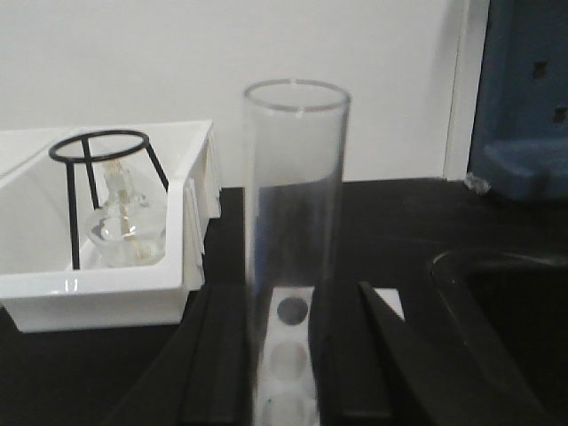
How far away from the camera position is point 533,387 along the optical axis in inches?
11.22

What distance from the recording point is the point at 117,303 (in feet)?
1.103

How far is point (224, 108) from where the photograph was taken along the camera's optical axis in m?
0.549

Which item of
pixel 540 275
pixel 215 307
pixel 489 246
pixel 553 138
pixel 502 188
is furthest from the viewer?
pixel 553 138

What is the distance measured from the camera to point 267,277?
0.092 metres

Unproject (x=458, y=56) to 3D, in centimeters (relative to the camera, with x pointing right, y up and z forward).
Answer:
(20.7, 17.0, 52.0)

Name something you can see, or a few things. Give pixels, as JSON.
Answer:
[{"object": "white rack", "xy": [390, 303]}, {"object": "clear glass test tube", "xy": [293, 205]}]

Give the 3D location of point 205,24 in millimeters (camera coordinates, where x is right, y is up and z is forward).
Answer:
(-89, 202, 506)

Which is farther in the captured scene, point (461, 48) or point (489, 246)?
point (461, 48)

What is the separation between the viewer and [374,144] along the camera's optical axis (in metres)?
0.571

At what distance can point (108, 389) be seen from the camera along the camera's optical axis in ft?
0.981

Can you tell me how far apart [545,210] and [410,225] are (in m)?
0.150

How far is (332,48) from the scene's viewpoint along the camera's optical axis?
1.703ft

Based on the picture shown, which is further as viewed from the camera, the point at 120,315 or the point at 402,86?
the point at 402,86

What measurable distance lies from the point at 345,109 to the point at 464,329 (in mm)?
295

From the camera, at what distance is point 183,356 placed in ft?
0.266

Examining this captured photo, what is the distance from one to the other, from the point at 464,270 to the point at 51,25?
51.4cm

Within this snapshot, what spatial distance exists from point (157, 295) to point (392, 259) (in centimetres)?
21.8
